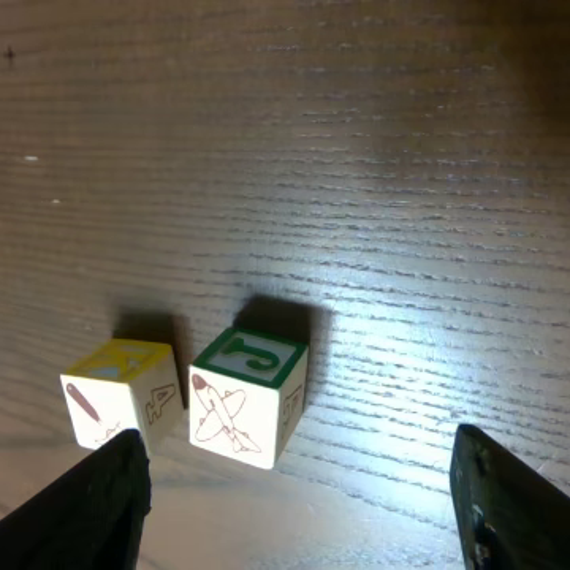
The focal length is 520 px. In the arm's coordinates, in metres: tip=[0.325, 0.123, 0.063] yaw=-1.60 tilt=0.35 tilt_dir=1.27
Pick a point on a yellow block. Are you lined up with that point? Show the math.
Yellow block: at (122, 398)
Going straight down, the gripper lands at: (370, 321)
Error right in the picture ≈ -0.075 m
Error up in the picture ≈ -0.029 m
Picture right, in the arm's axes = (cos(yaw), sin(yaw)) = (cos(-1.60), sin(-1.60)) = (-0.029, -1.000)
Picture up, in the arm's axes = (-sin(yaw), cos(yaw)) = (1.000, -0.029)
Move = error right · picture right + error up · picture up = -0.075 · (-0.029, -1.000) + (-0.029) · (1.000, -0.029) = (-0.027, 0.076) m
New position = tip + move = (0.325, 0.123) + (-0.027, 0.076) = (0.298, 0.199) m
Length of the move = √((-0.027)² + 0.076²) = 0.081 m
Lined up (within 0.02 m)? 0.081 ≥ 0.02, so no
